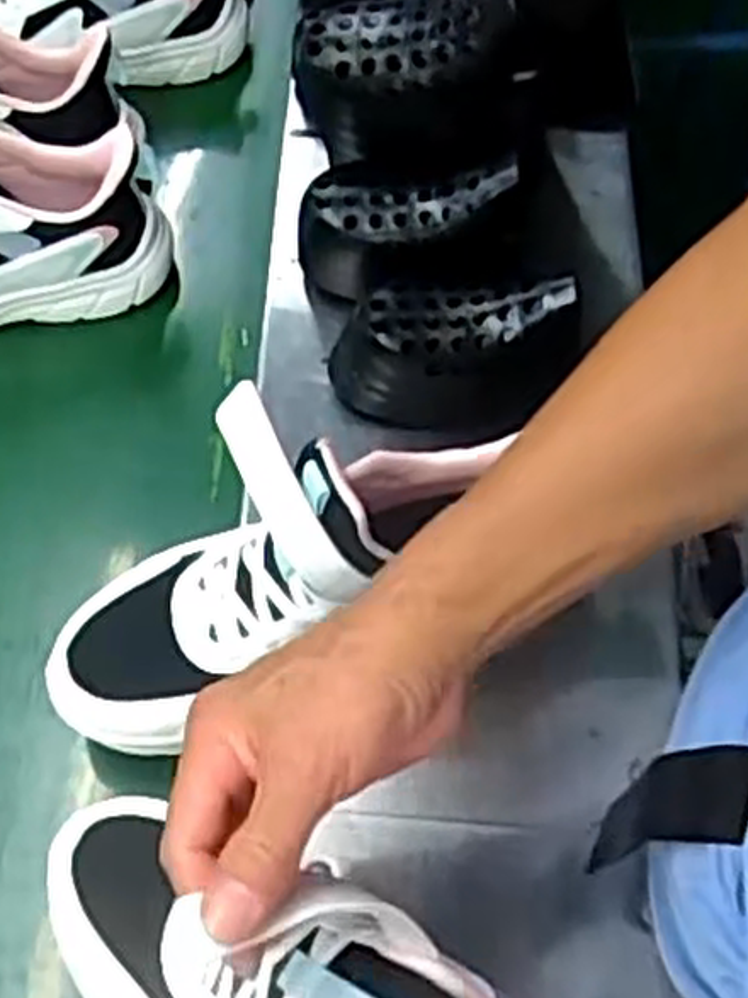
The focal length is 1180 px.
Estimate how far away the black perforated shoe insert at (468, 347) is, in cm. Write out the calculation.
Edges: (327, 369), (580, 351)
True span: about 14.5 cm
Span in the image = sqrt((580 - 327)^2 + (369 - 351)^2) = 254 px
Distance = focal length * true span / span in the image = 1180 * 14.5 / 254 = 67.4 cm
